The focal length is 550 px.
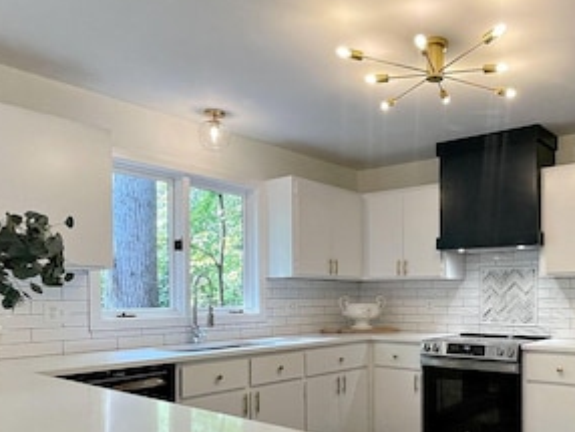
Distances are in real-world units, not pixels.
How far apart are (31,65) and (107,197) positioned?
2.36 feet

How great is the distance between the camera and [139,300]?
3.73 metres

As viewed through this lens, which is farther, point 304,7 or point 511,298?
point 511,298

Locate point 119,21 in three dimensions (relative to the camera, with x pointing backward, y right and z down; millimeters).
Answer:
(-2695, -658, -786)

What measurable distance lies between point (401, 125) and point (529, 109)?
2.88ft

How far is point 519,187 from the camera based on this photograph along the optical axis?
3.64 metres

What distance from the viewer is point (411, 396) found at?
383cm

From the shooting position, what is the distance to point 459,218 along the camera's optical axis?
395 cm

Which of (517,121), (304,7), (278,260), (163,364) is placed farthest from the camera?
(278,260)

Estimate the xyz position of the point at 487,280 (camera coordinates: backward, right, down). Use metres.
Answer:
(-4.12, 1.59, 0.51)

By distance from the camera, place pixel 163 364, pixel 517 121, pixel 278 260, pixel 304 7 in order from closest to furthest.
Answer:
pixel 304 7, pixel 163 364, pixel 517 121, pixel 278 260

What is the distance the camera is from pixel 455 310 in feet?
14.1

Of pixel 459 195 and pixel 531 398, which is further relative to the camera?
pixel 459 195

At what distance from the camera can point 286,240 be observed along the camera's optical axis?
4236 millimetres

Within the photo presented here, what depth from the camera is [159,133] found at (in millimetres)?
3878

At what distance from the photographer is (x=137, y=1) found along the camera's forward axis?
251cm

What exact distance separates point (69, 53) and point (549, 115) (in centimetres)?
272

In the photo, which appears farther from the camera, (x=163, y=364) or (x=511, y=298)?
(x=511, y=298)

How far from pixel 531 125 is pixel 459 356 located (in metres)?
1.65

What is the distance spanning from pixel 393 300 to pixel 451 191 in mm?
1238

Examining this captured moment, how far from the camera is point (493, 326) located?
4016mm

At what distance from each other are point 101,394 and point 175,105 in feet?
7.49

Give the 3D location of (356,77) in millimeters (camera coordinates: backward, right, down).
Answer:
(-3056, 398, -713)
